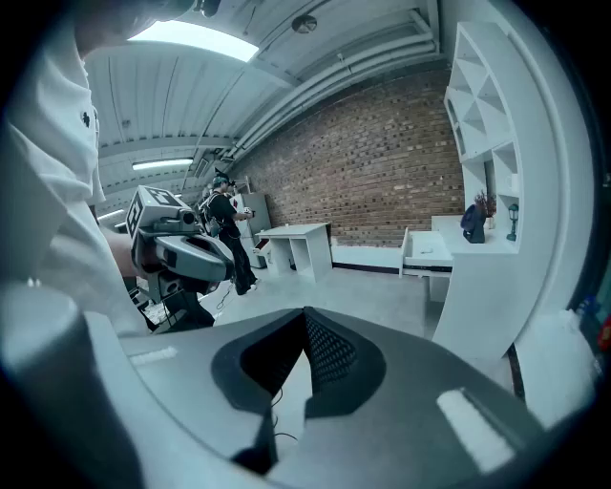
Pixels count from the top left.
Q1. Could you check if the person at pixel x=224, y=215 is closer to the camera than 10 ft? (Y/N)
A1. Y

Q2. Could you check if the surface at x=286, y=271 is closer to the camera than 5.2 ft? (Y/N)
A2. N

Q3. Could you check if the surface at x=426, y=222 is closer to the camera than 10 ft? (Y/N)
A3. Y

Q4. Could you check if the surface at x=178, y=180 is closer to the camera than 6 ft? (Y/N)
A4. N

